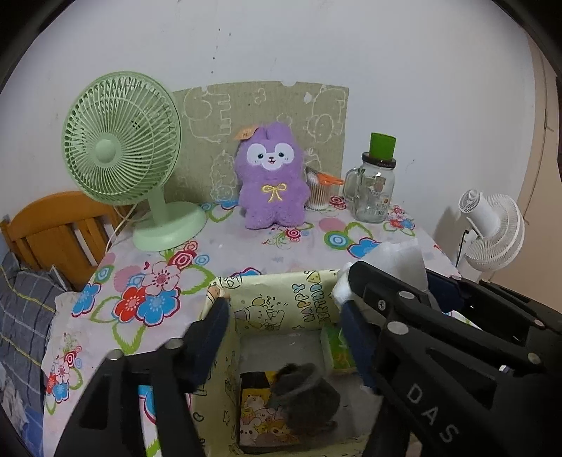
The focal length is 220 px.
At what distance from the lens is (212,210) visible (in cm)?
47.4

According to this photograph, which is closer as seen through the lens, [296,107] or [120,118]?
[120,118]

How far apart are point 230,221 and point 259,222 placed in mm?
72

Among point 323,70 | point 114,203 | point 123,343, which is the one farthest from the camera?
point 323,70

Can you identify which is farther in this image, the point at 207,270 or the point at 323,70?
the point at 323,70

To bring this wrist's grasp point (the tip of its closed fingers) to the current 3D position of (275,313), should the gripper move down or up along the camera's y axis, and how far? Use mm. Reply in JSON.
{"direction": "down", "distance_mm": 29}

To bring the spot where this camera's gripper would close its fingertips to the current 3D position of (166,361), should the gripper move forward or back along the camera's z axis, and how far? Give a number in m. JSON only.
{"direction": "back", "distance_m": 0.068}

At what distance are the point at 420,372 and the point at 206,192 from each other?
0.53 m

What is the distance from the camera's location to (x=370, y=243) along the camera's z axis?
378 millimetres

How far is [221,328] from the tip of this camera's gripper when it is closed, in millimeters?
45

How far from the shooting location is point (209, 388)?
0.11 m

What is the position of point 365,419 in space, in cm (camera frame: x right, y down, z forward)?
(7.9, 16.6, 14.6)

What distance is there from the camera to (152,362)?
63mm

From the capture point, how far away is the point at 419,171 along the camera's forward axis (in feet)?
1.71

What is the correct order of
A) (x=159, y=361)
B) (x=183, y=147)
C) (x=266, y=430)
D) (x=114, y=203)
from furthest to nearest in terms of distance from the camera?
(x=183, y=147) → (x=114, y=203) → (x=266, y=430) → (x=159, y=361)

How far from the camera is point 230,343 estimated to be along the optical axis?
179 mm

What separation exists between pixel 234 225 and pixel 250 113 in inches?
9.69

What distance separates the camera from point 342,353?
7.21 inches

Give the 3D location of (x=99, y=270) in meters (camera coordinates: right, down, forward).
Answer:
(-0.357, 0.047, 0.305)

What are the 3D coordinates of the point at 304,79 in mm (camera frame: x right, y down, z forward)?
(45, -356, 364)

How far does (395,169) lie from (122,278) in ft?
2.24

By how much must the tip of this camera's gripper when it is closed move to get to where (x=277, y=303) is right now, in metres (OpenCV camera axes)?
(-0.005, 0.018, 0.061)

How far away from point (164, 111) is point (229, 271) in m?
0.25

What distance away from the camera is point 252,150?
383 mm

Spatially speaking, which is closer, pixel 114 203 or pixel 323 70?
pixel 114 203

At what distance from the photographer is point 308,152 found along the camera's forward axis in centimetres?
46.9

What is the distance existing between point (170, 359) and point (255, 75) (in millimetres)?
488
